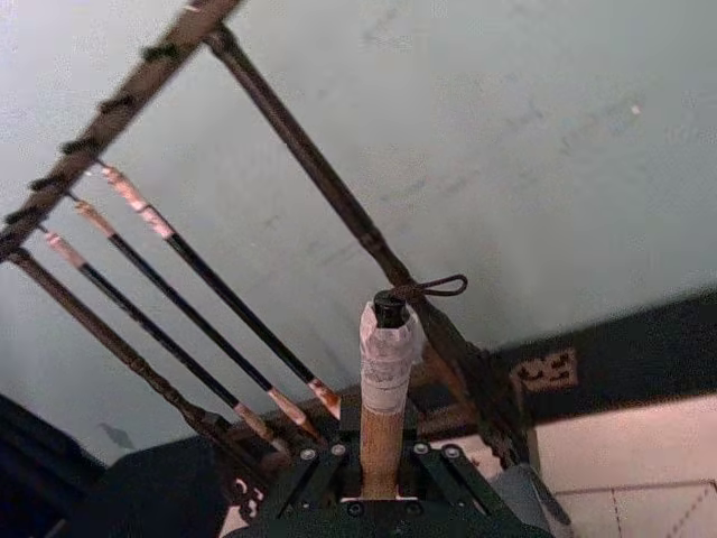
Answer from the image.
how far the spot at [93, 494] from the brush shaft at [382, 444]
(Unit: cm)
Somewhere around 89.0 cm.
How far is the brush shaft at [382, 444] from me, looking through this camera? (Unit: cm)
13.8 cm.
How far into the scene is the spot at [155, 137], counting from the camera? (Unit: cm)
Close to 38.0 cm.
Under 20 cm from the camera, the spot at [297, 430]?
No.
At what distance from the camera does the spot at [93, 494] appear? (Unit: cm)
Its depth is about 79.4 cm.
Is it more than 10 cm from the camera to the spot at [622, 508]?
Yes.
